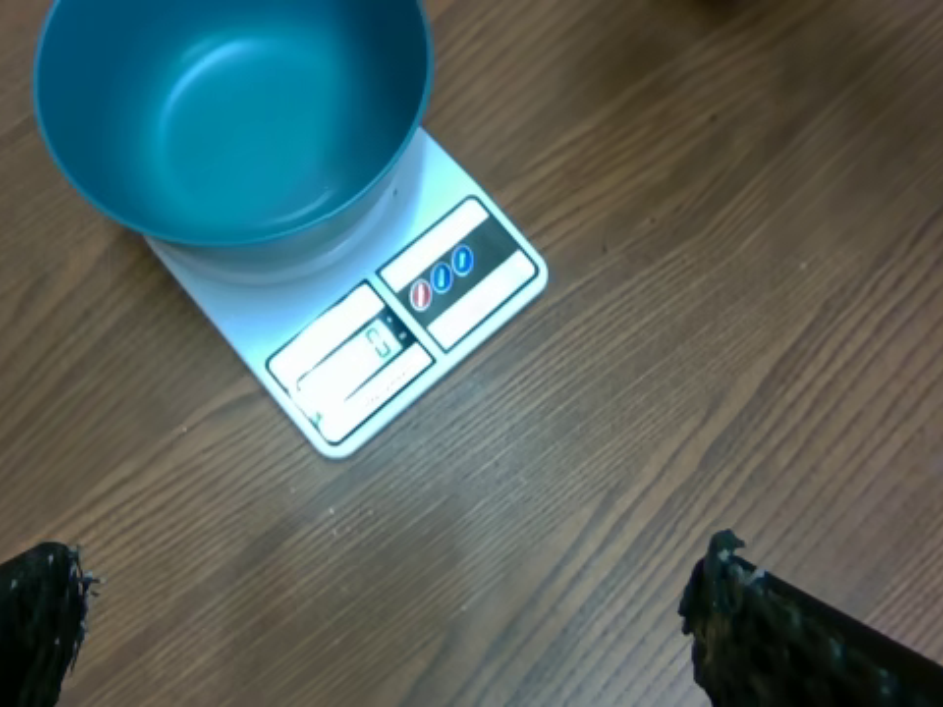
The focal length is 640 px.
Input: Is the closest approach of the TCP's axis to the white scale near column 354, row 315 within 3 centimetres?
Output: No
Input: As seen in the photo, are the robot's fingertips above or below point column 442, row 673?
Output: Above
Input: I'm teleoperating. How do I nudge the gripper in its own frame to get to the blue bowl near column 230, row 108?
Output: 8.6 centimetres left, then 4.2 centimetres up, then 28.4 centimetres forward
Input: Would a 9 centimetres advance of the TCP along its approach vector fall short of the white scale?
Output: Yes
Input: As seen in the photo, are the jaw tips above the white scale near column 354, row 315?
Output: No
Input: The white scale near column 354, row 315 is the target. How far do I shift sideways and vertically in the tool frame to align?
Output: 2.0 centimetres left, then 5.3 centimetres down
